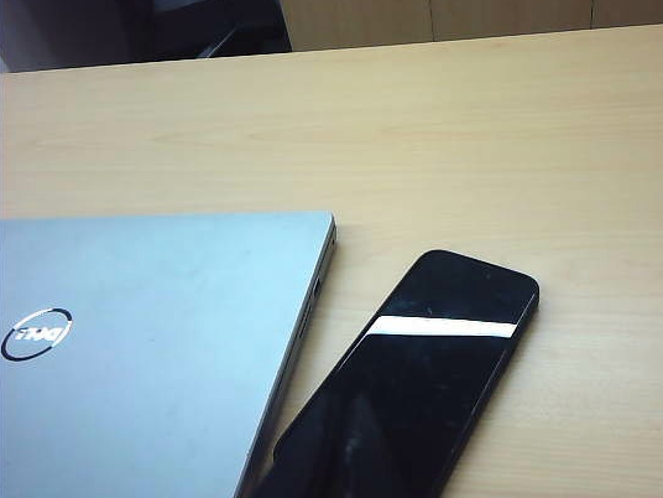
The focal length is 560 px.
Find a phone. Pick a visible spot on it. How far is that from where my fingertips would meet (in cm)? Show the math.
Where the fingertips would meet: at (346, 418), depth ≈ 9.6 cm
Phone: at (382, 430), depth ≈ 27.0 cm
Forward = object depth - fingertip depth = 27.0 - 9.6 = 17.4 cm
Right of the fingertips ≈ 0.1 cm
Down from the fingertips ≈ 7.3 cm
Straight-line distance = √(forward² + right² + down²) = √(17.4² + 0.1² + 7.3²) = 18.9 cm
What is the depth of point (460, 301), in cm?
32.8
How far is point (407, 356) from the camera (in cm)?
30.2
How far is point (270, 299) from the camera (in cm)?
34.0
